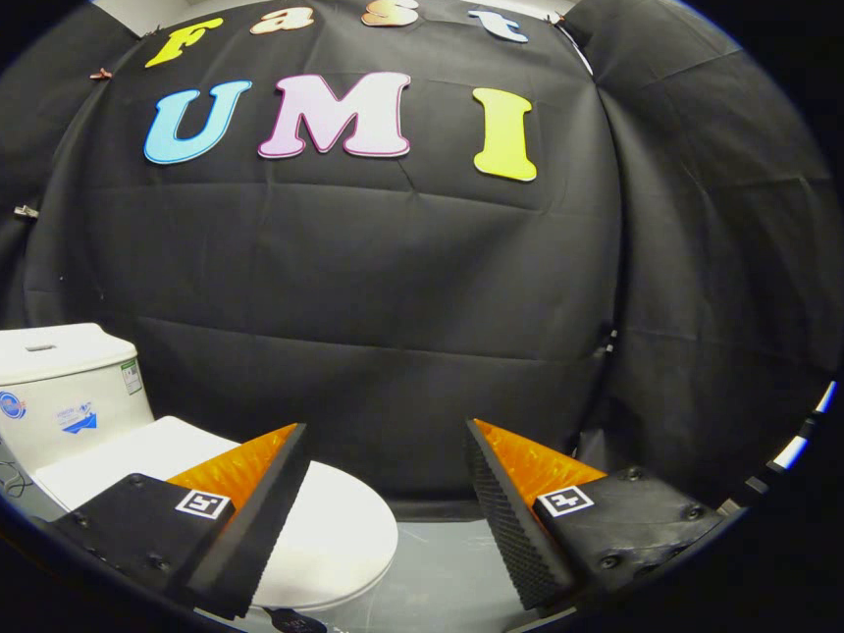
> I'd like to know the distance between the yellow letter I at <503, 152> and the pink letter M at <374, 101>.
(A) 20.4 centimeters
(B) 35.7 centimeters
B
